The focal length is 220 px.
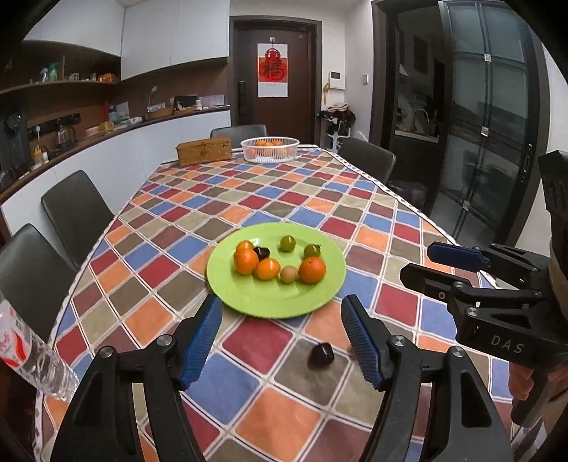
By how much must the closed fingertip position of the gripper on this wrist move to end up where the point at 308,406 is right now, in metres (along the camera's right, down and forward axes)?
(0.028, 0.137, 0.049)

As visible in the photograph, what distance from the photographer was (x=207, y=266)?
1.075 ft

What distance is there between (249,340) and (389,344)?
0.689 feet

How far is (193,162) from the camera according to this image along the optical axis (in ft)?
2.895

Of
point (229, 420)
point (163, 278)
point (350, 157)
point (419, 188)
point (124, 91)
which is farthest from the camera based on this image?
point (419, 188)

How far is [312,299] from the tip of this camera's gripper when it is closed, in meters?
0.164

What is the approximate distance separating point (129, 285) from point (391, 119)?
2.173 metres

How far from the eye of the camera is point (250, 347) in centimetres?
24.0

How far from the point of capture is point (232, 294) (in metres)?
0.291

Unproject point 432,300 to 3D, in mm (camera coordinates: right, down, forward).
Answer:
(245, 95, 285)

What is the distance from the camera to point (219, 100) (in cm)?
172.1

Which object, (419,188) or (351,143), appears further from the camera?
(419,188)

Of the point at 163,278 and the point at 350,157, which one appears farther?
the point at 350,157

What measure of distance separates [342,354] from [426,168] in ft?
8.641

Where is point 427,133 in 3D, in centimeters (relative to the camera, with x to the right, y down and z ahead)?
(203.9, -150.6, 227.6)

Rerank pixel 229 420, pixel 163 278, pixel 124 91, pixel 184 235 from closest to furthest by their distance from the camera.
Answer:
pixel 229 420 < pixel 163 278 < pixel 184 235 < pixel 124 91

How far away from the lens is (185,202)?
1.865ft

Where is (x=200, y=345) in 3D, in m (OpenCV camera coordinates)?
(-0.036, 0.047, 0.085)

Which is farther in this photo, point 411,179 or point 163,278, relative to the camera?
point 411,179

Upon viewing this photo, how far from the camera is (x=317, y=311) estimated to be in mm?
284

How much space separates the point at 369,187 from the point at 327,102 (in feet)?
6.254

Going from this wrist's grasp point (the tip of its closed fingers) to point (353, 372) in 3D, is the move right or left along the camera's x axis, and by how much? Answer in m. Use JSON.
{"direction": "right", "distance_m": 0.082}

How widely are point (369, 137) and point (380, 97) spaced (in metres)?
0.415

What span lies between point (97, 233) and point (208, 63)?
171.4 cm

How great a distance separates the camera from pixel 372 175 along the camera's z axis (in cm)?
73.9

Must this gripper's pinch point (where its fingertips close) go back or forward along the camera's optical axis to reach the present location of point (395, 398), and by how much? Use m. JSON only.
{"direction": "back", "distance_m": 0.082}

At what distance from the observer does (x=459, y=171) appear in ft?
3.282
